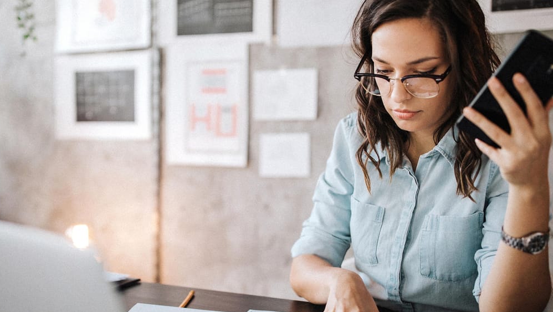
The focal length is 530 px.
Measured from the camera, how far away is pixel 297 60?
2.38 metres

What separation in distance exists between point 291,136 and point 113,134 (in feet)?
3.20

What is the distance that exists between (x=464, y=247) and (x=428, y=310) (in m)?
0.16

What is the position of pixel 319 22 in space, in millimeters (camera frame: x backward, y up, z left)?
(-2338, 581, -187)

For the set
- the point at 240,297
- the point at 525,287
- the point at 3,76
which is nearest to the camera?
the point at 525,287

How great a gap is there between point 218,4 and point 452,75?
1.57 m

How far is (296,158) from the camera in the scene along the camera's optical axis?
238 centimetres

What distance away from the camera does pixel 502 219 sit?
3.73 feet

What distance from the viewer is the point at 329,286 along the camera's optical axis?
1.03 metres

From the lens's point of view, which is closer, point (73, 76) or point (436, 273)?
point (436, 273)

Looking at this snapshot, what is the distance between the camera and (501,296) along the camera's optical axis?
935 mm

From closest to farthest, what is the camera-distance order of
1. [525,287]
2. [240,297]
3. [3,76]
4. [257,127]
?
[525,287]
[240,297]
[257,127]
[3,76]

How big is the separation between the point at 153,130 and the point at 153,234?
1.74 ft

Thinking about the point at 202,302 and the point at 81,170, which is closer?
the point at 202,302

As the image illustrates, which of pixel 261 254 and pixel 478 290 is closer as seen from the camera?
pixel 478 290

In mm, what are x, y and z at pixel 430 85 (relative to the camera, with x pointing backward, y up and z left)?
(-1129, 146, -318)

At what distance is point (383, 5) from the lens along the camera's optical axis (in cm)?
118

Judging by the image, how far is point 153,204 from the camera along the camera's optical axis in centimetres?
265

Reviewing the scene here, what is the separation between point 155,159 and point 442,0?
180 cm

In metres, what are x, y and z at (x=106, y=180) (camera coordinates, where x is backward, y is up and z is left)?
(-2.75, -0.13, 0.90)

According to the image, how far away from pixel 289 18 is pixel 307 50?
0.17 m

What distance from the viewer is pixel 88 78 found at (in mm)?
2758

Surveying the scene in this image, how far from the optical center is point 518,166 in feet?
2.74
